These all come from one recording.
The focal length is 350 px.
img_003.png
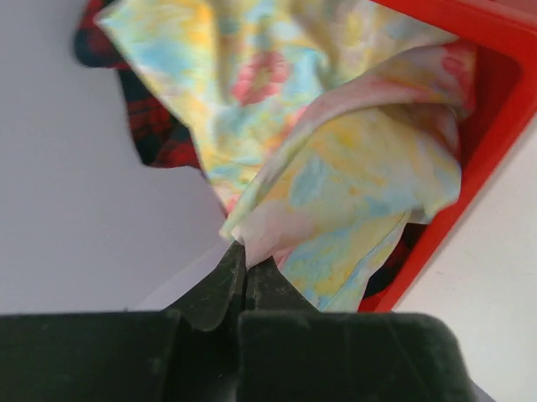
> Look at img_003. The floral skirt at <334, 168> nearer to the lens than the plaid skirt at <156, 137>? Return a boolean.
True
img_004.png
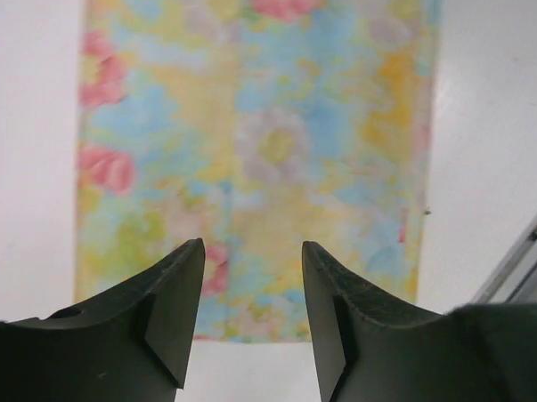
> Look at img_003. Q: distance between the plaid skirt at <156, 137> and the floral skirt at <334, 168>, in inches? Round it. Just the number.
11
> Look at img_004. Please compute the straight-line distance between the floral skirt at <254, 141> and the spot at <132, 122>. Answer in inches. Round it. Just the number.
3
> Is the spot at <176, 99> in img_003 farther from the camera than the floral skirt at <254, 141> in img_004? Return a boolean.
True
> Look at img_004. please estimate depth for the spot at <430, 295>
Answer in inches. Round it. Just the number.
10
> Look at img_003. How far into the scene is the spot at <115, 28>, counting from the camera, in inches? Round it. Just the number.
10
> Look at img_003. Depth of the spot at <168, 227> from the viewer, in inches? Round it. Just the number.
20
